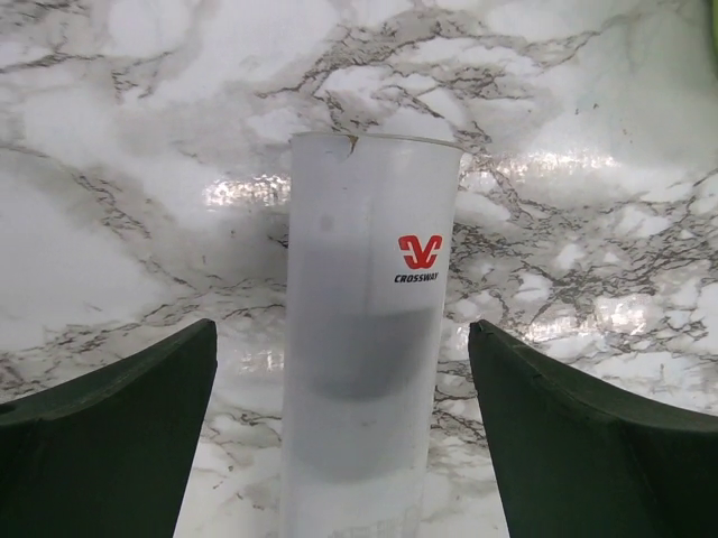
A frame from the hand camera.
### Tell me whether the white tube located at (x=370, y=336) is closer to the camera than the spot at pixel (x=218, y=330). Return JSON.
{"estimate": true}

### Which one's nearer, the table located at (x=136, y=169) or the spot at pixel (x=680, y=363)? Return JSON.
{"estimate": "table located at (x=136, y=169)"}

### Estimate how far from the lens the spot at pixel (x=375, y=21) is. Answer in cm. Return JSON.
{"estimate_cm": 19.4}

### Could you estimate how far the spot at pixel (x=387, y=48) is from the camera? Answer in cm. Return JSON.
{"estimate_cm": 19.7}

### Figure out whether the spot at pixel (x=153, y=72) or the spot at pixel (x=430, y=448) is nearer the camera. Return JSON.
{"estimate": "spot at pixel (x=153, y=72)"}

